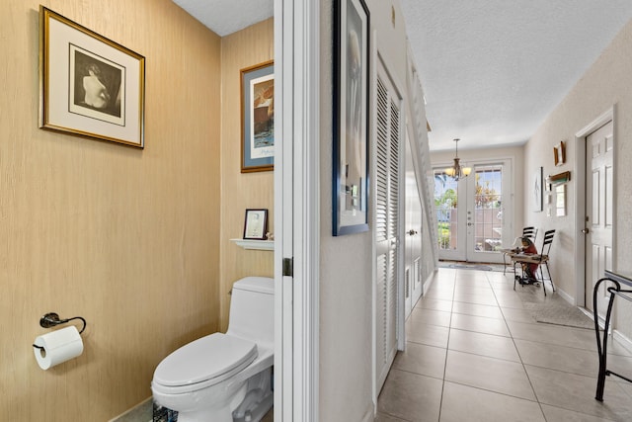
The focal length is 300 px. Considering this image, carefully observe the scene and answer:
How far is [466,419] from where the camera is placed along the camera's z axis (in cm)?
161

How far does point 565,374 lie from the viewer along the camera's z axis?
6.66 feet

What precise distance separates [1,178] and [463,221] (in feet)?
23.6

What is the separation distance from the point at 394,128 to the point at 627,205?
2.00m

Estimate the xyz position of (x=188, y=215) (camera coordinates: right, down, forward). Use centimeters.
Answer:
(-91, 4, 212)

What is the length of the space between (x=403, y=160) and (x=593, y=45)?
218cm

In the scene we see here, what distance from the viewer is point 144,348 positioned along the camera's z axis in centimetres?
183

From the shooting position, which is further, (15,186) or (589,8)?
(589,8)

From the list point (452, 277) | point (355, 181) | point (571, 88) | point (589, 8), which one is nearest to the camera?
point (355, 181)

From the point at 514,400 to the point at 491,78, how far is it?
3.19 metres

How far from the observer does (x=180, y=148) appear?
2.07 metres

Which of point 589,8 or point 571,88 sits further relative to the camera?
point 571,88

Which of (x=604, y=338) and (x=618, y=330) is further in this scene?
(x=618, y=330)

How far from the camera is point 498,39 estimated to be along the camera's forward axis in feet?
8.68

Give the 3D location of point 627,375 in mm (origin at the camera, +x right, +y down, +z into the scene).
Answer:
(2100, 1105, 2020)

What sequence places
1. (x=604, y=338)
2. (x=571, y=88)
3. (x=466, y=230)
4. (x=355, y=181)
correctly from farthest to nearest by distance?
(x=466, y=230), (x=571, y=88), (x=604, y=338), (x=355, y=181)

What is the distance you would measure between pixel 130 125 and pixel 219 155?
0.68 meters

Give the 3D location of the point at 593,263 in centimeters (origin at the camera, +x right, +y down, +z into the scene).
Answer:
(297, 56, 320)

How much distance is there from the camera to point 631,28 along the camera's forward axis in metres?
2.38

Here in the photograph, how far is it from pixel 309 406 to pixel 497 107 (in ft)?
15.3

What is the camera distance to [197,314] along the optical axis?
7.12 ft

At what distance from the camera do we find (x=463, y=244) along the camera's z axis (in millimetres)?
6730

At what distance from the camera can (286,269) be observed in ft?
3.23
